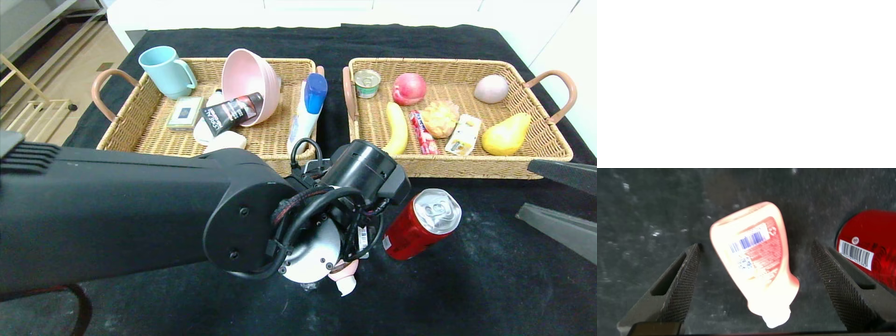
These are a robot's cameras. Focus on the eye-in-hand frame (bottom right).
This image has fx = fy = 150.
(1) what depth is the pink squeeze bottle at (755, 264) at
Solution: ~116 mm
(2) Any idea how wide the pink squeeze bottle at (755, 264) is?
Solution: ~49 mm
